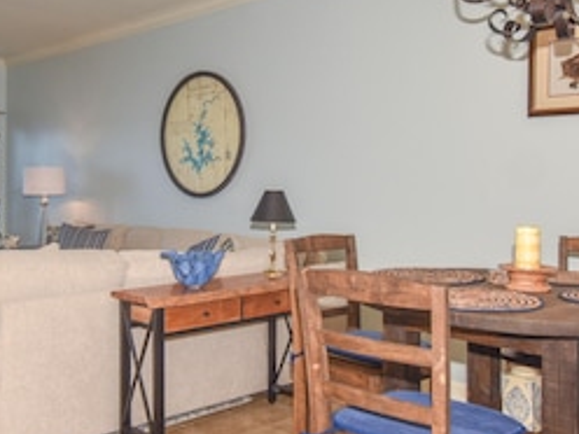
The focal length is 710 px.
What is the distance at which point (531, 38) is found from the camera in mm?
3720

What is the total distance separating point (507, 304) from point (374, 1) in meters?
2.72

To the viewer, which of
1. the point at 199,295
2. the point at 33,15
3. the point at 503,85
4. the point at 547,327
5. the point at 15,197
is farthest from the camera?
the point at 15,197

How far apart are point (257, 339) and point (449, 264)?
3.78 ft

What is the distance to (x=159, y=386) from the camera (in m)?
3.16

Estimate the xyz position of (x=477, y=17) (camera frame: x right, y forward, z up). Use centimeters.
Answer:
(99, 389, 108)

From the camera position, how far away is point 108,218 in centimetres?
650

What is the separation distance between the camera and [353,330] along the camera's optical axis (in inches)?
129

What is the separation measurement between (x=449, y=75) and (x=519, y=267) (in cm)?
175

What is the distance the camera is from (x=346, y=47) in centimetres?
451

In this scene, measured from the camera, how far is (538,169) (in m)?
3.74

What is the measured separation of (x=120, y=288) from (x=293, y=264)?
1.28 meters

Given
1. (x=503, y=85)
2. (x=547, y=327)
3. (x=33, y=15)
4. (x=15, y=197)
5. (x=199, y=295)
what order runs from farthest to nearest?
(x=15, y=197) > (x=33, y=15) > (x=503, y=85) > (x=199, y=295) > (x=547, y=327)

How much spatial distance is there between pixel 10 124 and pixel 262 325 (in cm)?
505

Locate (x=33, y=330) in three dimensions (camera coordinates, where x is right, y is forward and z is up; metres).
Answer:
(-1.12, 3.03, -0.49)

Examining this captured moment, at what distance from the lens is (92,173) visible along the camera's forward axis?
6669 mm

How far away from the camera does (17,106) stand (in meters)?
7.65

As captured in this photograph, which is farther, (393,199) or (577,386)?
(393,199)

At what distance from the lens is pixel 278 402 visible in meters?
4.18

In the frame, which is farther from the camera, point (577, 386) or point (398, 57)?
point (398, 57)

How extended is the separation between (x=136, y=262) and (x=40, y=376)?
700 mm

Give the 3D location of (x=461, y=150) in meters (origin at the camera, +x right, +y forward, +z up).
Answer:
(0.92, 4.01, 0.38)

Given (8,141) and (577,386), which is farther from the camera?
(8,141)
